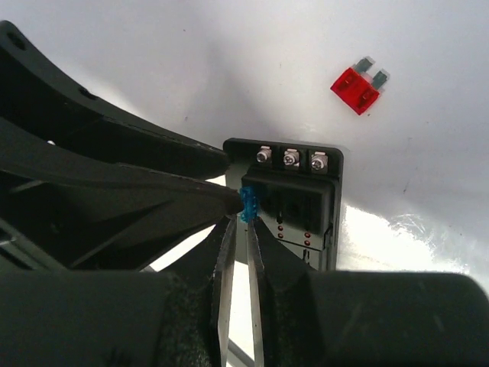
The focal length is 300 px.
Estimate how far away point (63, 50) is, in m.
0.245
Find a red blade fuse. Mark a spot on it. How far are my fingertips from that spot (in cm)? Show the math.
Where the fingertips would meet: at (235, 221), depth ~ 14.9 cm
Red blade fuse: at (359, 92), depth ~ 13.2 cm
Forward = object depth - fingertip depth = 13.2 - 14.9 = -1.7 cm
Right of the fingertips ~ 5.5 cm
Down from the fingertips ~ -5.9 cm
Distance = sqrt(forward**2 + right**2 + down**2) = sqrt((-1.7)**2 + 5.5**2 + (-5.9)**2) = 8.2 cm
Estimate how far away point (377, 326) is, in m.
0.030
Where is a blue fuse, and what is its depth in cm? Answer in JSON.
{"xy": [248, 196], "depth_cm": 15.5}
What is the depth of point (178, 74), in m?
0.188
